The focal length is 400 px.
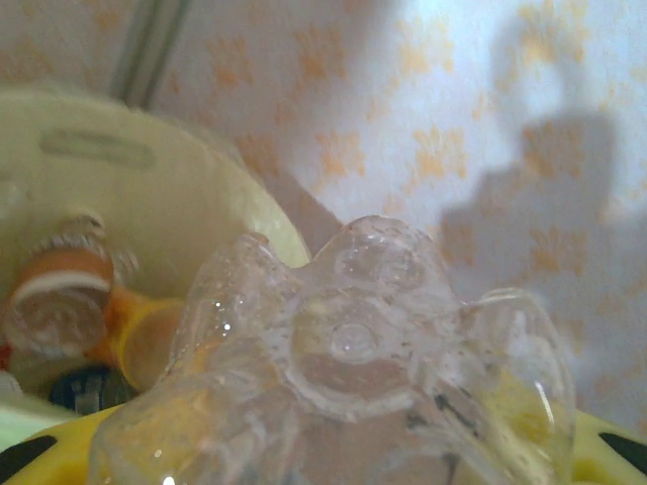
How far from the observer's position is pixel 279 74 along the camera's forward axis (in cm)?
38.4

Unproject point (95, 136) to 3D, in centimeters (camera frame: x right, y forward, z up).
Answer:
(-18.5, 32.6, 8.8)

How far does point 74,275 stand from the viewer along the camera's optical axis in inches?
9.73

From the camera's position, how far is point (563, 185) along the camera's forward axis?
34.2 centimetres

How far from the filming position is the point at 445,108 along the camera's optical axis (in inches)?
13.74

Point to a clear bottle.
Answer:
(354, 344)

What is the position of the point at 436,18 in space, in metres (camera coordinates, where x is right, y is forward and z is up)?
(0.097, 0.324, 0.185)

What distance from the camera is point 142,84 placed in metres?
0.412

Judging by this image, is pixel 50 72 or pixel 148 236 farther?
pixel 148 236

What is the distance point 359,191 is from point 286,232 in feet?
0.333

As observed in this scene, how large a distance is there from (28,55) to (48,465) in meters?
0.367

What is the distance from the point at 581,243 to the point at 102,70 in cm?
48.1

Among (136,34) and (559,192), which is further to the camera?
(136,34)

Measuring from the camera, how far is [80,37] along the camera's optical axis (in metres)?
0.340

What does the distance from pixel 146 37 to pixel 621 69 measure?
1.342ft

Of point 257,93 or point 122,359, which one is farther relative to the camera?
point 257,93

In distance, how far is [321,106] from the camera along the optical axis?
0.384m

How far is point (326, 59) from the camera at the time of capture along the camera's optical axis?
1.196ft
